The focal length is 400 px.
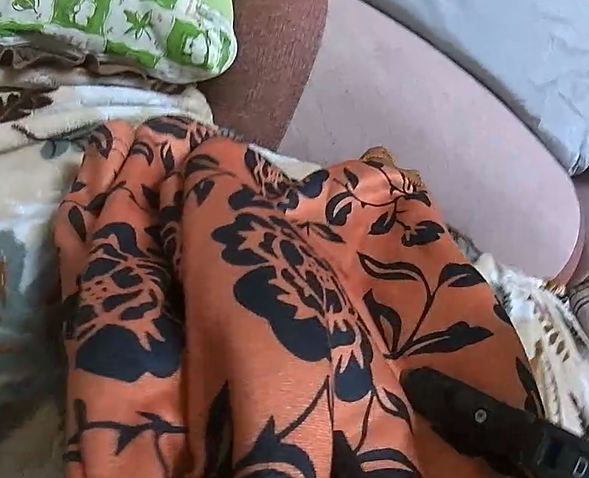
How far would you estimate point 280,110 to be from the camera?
0.426 meters

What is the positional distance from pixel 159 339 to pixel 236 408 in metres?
0.029

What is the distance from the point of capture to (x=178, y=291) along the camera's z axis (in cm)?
11.3

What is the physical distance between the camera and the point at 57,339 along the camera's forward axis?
0.473 ft

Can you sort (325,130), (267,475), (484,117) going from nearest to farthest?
1. (267,475)
2. (325,130)
3. (484,117)

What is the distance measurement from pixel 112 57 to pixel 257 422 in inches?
11.94

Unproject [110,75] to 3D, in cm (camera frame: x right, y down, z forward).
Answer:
(-13.8, -14.0, 28.3)

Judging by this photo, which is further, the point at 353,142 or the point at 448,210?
the point at 448,210

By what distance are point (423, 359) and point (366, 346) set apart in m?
0.050

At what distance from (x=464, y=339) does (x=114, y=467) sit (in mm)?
151

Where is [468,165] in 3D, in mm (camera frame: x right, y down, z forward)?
(239, -111, 516)

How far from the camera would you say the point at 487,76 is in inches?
22.68

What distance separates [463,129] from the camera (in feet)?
1.649

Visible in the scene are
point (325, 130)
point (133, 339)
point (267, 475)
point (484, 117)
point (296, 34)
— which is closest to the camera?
point (267, 475)

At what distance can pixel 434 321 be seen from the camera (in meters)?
0.177

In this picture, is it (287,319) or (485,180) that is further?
(485,180)

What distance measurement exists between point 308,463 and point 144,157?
0.513 ft

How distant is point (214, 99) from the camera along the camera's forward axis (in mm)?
416

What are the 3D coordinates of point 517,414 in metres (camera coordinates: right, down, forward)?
(0.084, 0.057, 0.121)

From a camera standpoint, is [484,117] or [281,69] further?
[484,117]

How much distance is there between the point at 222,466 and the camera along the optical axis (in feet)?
0.240

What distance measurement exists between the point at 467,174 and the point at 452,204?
4.9 cm

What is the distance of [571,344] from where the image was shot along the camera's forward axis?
52.4 cm
